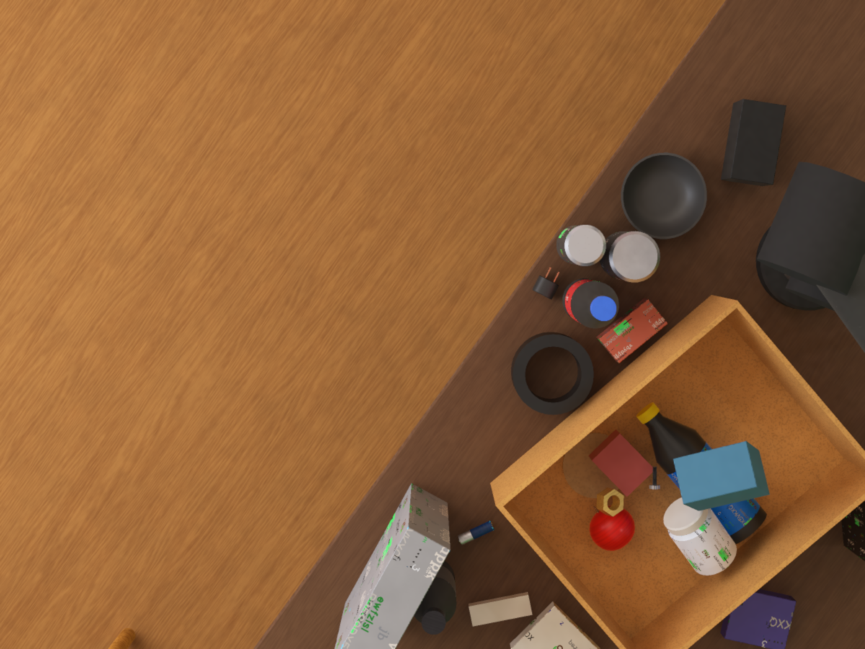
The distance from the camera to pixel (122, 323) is 272 centimetres.
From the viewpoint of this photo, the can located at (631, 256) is 189 centimetres away.
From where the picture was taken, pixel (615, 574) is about 204 centimetres away.
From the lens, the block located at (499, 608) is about 203 centimetres away.
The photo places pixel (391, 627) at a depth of 174 centimetres.
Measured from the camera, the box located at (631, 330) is 198 centimetres away.
